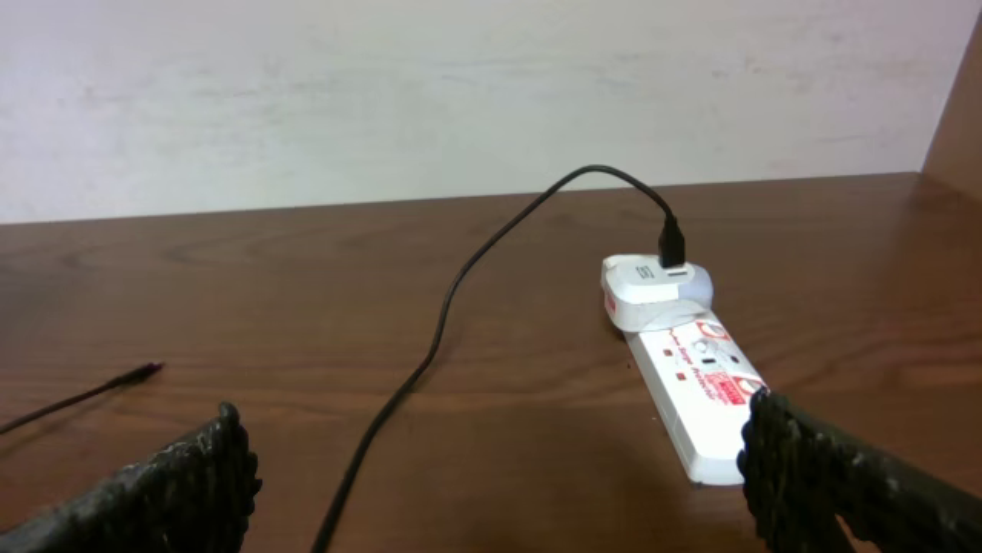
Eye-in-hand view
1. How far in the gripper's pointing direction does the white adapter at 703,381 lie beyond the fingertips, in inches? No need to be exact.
approx. 7 in
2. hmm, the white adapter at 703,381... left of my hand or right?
right
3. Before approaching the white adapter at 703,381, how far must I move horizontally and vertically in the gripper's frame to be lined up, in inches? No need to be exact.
right 5 in, down 4 in
